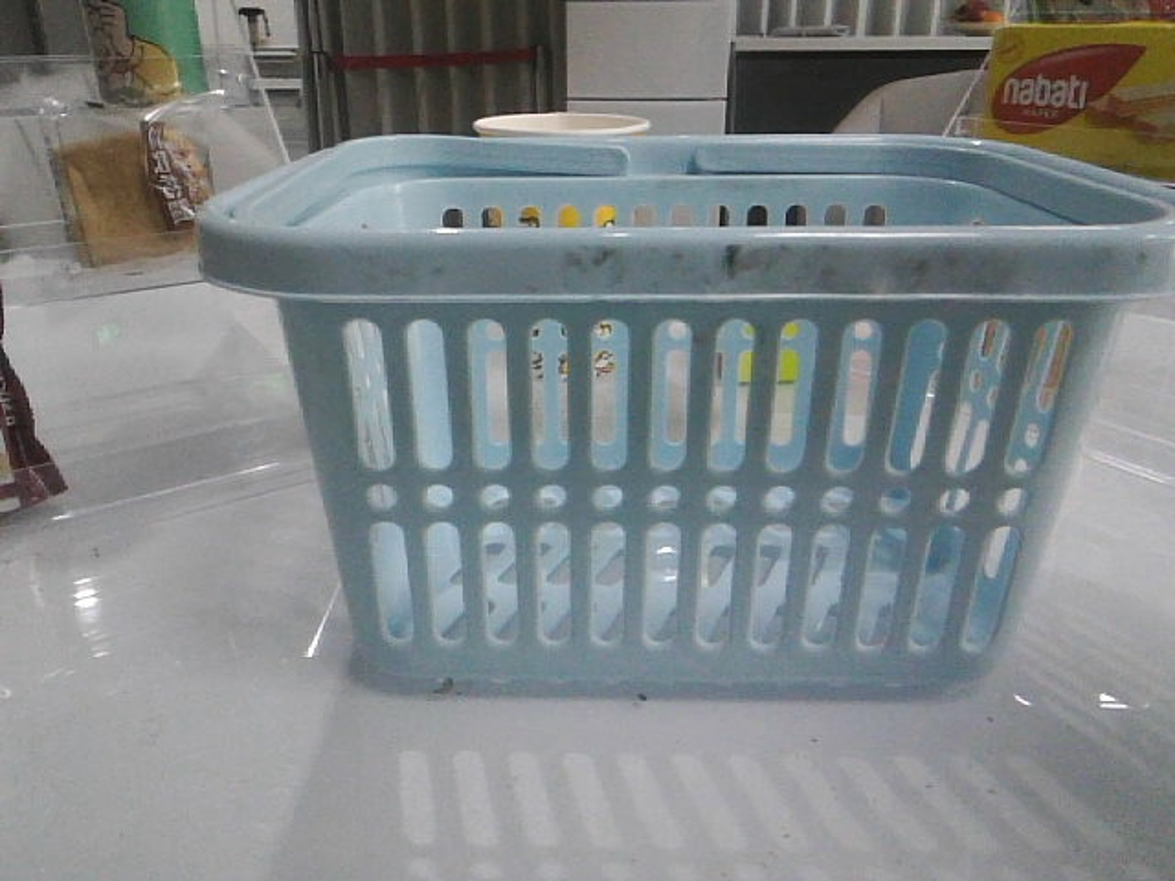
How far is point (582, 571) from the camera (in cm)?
31.7
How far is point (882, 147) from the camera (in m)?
0.448
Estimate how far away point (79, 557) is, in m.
0.438
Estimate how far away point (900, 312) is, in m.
0.271
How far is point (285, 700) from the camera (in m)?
0.347
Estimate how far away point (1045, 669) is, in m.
0.360
